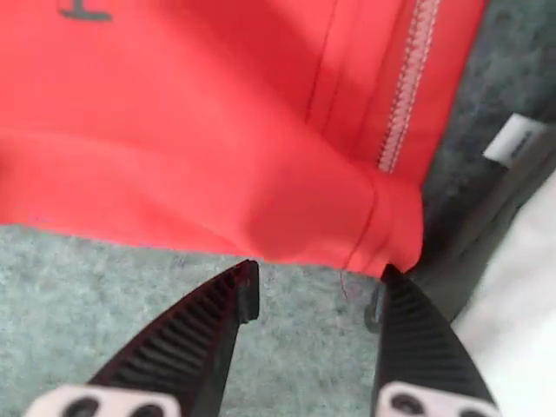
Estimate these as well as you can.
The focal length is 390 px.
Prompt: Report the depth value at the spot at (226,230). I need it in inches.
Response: The depth at the spot at (226,230) is 5.4 in.

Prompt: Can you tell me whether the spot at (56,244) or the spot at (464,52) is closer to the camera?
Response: From the camera's viewpoint, the closer of the spot at (56,244) and the spot at (464,52) is the spot at (464,52).

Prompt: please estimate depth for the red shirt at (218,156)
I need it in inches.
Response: Along the camera's viewing axis, the red shirt at (218,156) is 4.9 in out.

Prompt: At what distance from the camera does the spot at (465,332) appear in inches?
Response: The spot at (465,332) lies at roughly 4.7 in from the camera.

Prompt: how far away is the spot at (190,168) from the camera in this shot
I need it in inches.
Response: Seen from the camera, the spot at (190,168) lies at a depth of 5.1 in.

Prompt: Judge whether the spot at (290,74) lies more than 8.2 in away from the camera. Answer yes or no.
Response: No

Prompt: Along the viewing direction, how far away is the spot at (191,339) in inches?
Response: The spot at (191,339) appears at a camera distance of 3.7 in.

